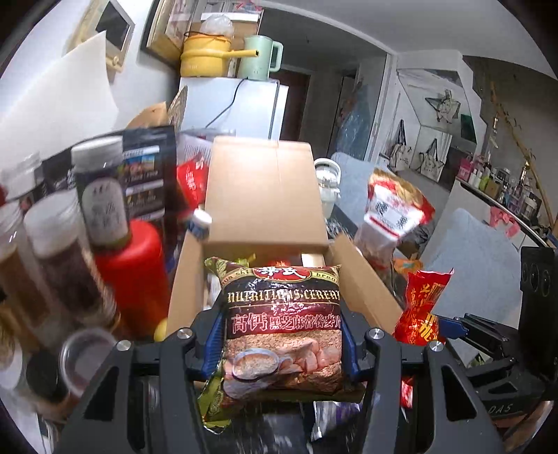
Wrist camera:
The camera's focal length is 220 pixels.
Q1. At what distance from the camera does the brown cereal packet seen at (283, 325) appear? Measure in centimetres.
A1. 7.6

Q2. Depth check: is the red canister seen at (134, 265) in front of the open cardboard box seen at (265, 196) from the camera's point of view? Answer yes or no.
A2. Yes.

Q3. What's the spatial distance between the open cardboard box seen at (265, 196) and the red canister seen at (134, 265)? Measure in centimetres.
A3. 26.6

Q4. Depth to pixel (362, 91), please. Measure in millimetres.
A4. 1785

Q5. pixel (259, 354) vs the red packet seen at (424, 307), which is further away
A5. red packet seen at (424, 307)

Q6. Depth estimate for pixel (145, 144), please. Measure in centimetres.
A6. 25.1

